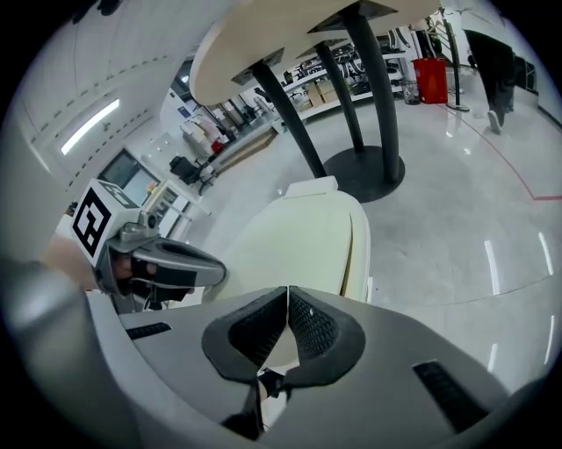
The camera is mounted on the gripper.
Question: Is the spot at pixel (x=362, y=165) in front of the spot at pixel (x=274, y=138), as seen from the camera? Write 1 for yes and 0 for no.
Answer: 1

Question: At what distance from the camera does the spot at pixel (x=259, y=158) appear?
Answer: 6.3 ft.

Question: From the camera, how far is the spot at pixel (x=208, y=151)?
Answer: 11.8 ft.

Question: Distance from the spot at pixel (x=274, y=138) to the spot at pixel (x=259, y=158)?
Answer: 2.0 ft.

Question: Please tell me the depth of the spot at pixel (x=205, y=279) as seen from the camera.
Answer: 0.4 ft.

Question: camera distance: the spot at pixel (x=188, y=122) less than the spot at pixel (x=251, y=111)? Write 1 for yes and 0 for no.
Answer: 1

